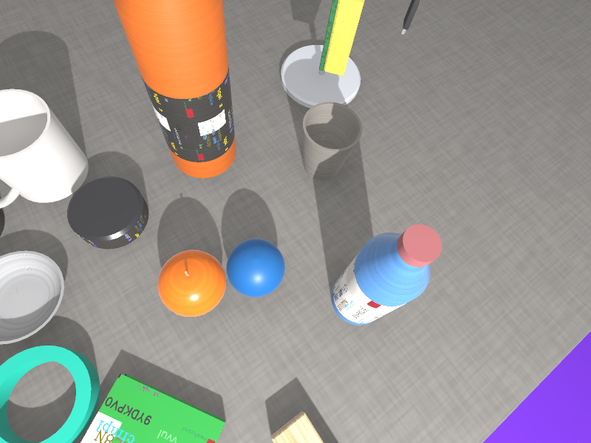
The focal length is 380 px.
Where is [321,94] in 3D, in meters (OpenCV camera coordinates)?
(0.040, -0.192, 0.567)

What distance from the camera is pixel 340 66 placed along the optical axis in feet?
1.490

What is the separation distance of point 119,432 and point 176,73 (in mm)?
347

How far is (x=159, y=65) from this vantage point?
0.329m

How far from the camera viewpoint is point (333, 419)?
0.408 metres

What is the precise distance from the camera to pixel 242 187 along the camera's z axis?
0.509 meters

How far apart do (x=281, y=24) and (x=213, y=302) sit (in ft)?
1.589

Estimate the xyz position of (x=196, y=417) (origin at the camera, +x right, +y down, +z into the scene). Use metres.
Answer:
(-0.100, 0.198, 0.381)

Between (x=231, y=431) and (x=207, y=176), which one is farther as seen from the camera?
(x=207, y=176)

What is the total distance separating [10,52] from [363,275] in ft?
2.012

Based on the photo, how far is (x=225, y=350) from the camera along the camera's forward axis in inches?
16.75

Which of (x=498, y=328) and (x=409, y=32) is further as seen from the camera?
(x=409, y=32)

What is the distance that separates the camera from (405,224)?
510mm

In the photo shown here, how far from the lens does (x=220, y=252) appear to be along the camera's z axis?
0.470 meters

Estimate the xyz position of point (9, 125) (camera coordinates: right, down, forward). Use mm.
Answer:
(-344, -115, 453)

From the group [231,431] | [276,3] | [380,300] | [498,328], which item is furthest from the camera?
[276,3]

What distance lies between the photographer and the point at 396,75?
61.5 centimetres

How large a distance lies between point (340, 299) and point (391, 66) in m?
0.415

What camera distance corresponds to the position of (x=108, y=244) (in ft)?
1.441

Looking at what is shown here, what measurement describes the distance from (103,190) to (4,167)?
9.5 cm

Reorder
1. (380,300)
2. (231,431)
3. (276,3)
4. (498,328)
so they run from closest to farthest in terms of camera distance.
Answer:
1. (380,300)
2. (231,431)
3. (498,328)
4. (276,3)

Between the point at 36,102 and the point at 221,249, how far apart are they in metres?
0.269

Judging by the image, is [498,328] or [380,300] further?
[498,328]
